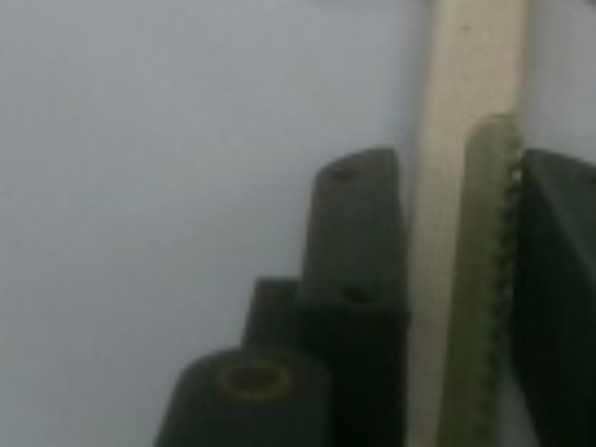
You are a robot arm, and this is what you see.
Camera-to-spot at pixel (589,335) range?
71 millimeters.
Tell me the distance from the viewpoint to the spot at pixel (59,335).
119 millimeters.
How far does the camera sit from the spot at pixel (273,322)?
79 millimeters.
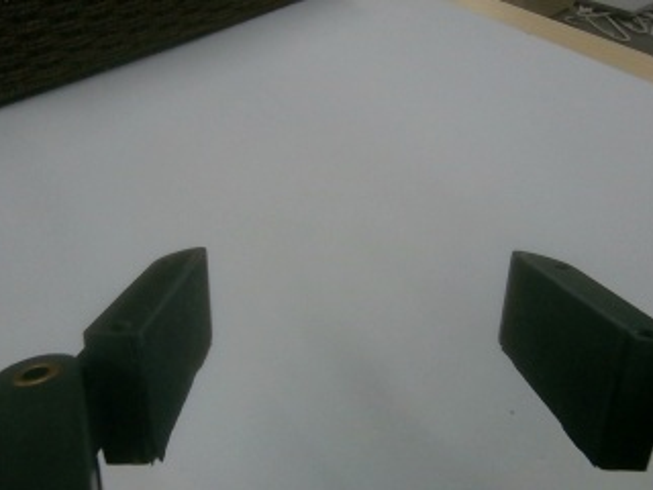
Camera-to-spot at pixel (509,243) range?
257 millimeters.
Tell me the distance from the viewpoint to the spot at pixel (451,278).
241 millimeters.
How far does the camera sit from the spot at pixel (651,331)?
70 millimeters.
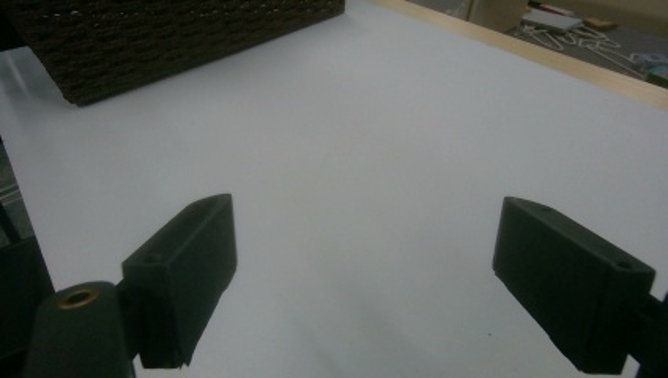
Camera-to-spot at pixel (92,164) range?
288 millimeters.
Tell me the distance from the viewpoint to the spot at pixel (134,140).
309 millimeters.
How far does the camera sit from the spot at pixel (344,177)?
274 millimeters.
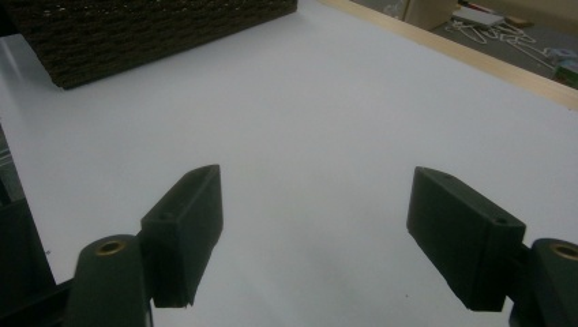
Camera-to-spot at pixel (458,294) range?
78 millimeters.
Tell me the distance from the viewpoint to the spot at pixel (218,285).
203 millimeters.
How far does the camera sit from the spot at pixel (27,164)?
272 millimeters.
